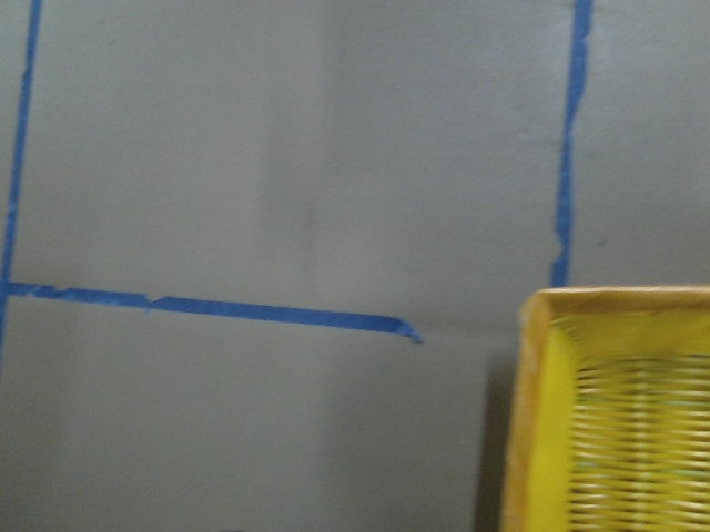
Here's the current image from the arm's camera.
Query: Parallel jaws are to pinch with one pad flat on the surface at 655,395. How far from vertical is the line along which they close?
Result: 0°
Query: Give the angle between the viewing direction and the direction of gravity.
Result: 15°
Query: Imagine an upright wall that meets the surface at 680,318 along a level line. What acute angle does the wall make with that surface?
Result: 25°
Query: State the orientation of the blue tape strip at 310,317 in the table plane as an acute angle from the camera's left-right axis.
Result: 5°
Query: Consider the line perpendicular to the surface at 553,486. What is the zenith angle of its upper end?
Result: 64°
